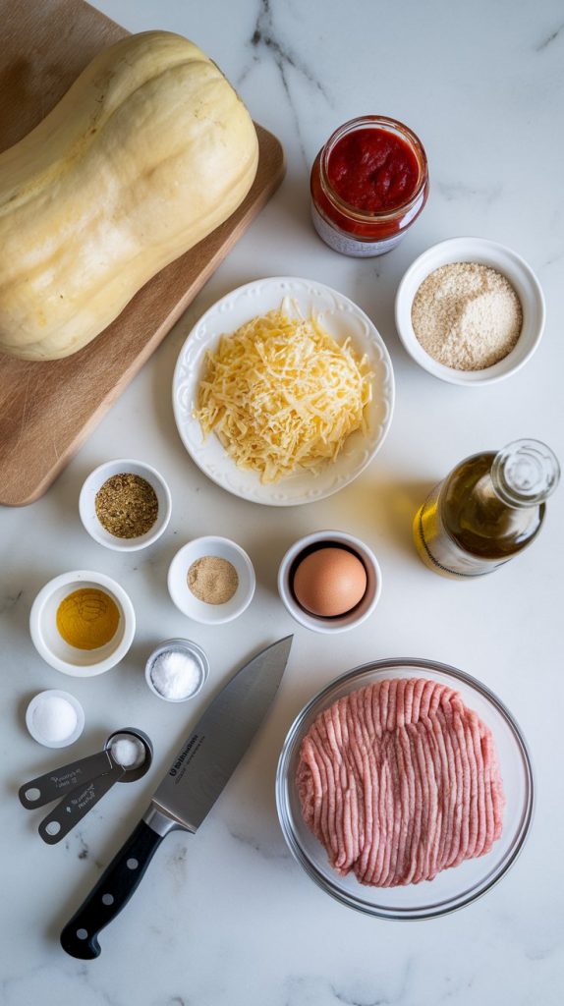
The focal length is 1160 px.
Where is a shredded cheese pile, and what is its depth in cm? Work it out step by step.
Pixel: (283, 395)
Opposite edges: (197, 408), (369, 385)
Apparent size = sqrt((369 - 197)^2 + (408 - 385)^2) = 174 px
Physical size ≈ 12.9 cm
Depth = focal length * physical size / apparent size = 1160 * 12.9 / 174 = 86.0 cm
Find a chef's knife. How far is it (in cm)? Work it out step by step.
Pixel: (184, 790)
Opposite edges: (70, 953), (290, 636)
Apparent size = sqrt((290 - 70)^2 + (953 - 636)^2) = 386 px
Physical size ≈ 29.3 cm
Depth = focal length * physical size / apparent size = 1160 * 29.3 / 386 = 88.1 cm
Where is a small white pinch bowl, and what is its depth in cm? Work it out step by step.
Pixel: (502, 265)
Opposite edges: (416, 259), (532, 354)
Apparent size = sqrt((532 - 416)^2 + (354 - 259)^2) = 150 px
Physical size ≈ 11.3 cm
Depth = focal length * physical size / apparent size = 1160 * 11.3 / 150 = 87.4 cm
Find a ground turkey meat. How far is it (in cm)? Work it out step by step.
Pixel: (401, 783)
Opposite edges: (333, 704), (468, 857)
Apparent size = sqrt((468 - 333)^2 + (857 - 704)^2) = 204 px
Physical size ≈ 14.5 cm
Depth = focal length * physical size / apparent size = 1160 * 14.5 / 204 = 82.5 cm
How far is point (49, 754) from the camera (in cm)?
90.0
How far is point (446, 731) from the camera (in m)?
0.834
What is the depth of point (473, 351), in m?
0.873
